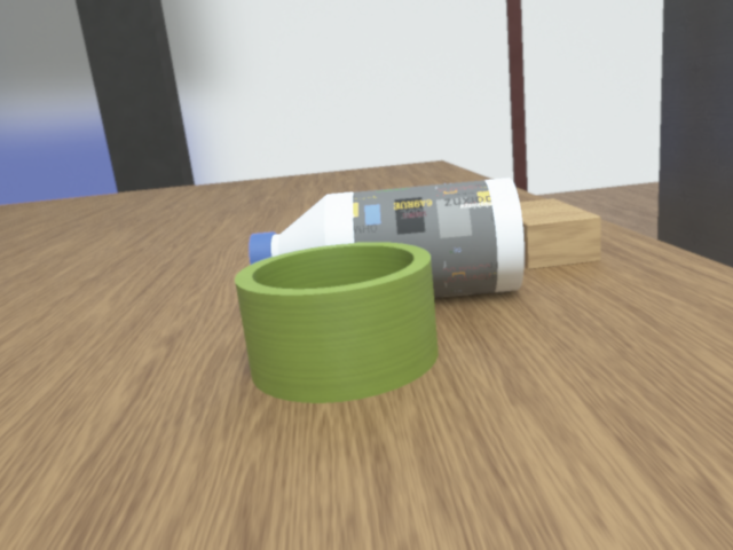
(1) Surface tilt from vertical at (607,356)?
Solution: 90°
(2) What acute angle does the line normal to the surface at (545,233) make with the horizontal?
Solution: 0°
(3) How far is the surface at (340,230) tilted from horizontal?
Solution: 59°
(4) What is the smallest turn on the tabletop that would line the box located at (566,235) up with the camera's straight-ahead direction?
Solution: 2°
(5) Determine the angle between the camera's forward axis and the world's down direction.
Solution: 75°
